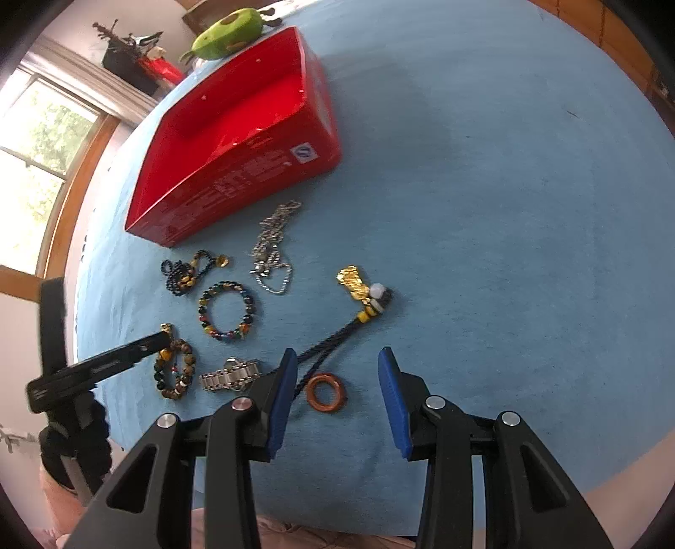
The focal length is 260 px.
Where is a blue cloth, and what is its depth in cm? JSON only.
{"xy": [502, 186], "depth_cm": 15.0}
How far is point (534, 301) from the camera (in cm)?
13.1
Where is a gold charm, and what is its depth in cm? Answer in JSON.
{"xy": [348, 277], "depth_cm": 17.8}
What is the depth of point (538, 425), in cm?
11.3
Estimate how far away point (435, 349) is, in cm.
15.1
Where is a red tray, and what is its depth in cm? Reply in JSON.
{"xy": [228, 162], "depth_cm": 17.0}
